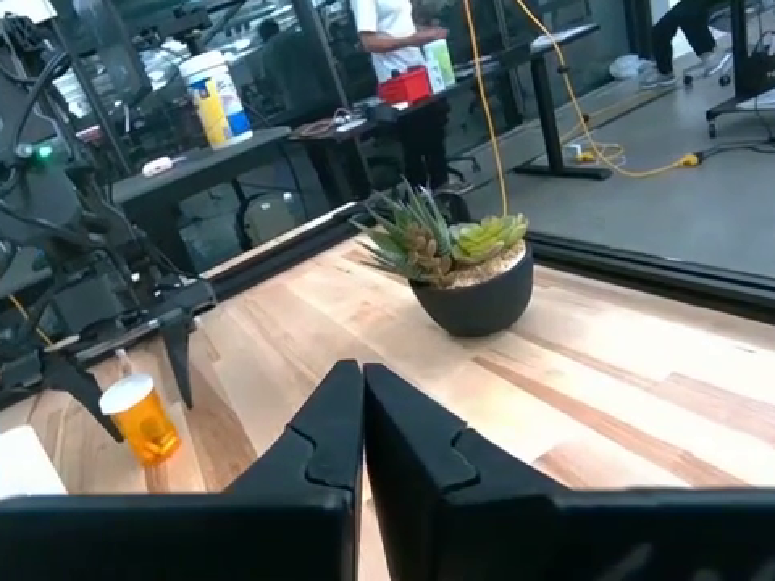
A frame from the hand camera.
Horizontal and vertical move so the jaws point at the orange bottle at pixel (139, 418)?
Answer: Move 6.1 in left and 7.5 in down.
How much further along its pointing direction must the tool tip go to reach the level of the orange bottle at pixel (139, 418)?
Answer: 10.4 in forward.
